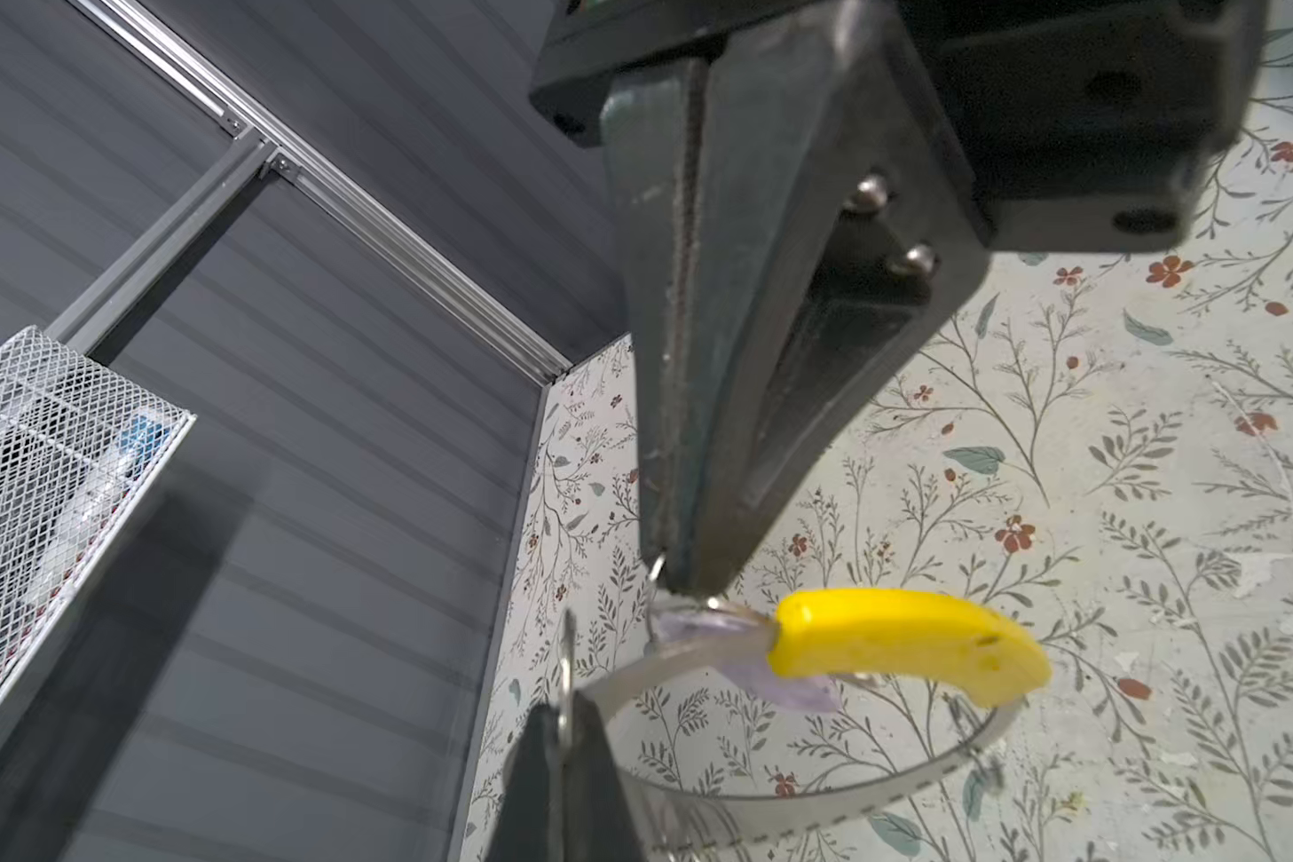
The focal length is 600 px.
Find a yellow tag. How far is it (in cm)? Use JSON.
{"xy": [846, 629], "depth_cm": 9.9}
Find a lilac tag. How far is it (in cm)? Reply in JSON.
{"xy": [704, 622], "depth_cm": 10.3}
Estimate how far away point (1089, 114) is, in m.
0.085
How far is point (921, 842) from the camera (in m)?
0.283
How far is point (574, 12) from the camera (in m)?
0.117
